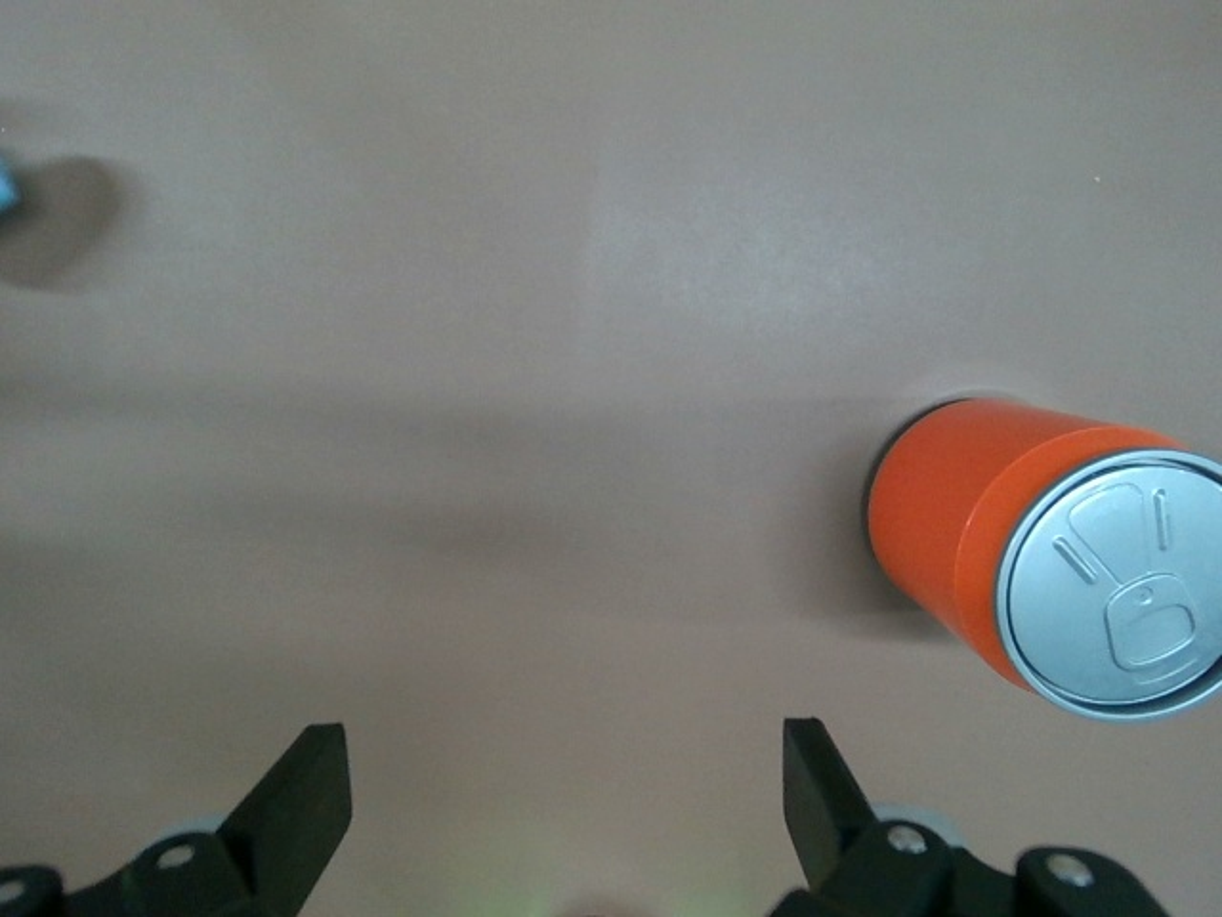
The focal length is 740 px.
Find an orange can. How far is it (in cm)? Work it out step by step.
Location: (1058, 535)
Edges: (1024, 686), (1081, 417)
Size in pixels = √((1081 − 1024)² + (686 − 417)²) = 275 px
True size ≈ 17.1 cm
Distance = focal length × true size / size in pixels = 740 × 17.1 / 275 = 46.0 cm
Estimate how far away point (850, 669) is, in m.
0.65
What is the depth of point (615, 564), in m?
0.64
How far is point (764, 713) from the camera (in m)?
0.66
